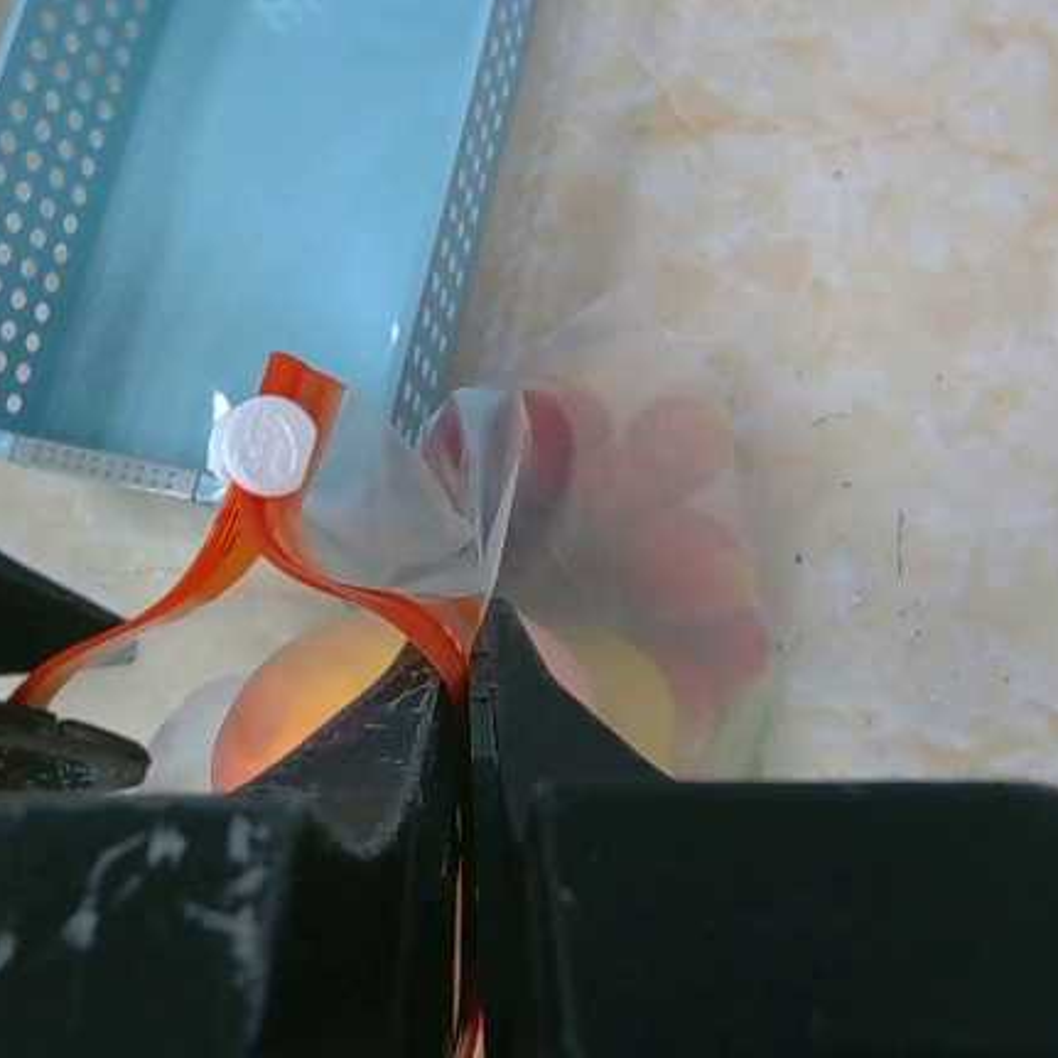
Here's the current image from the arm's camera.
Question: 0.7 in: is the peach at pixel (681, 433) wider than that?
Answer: Yep

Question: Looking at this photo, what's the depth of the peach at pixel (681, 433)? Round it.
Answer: 15 in.

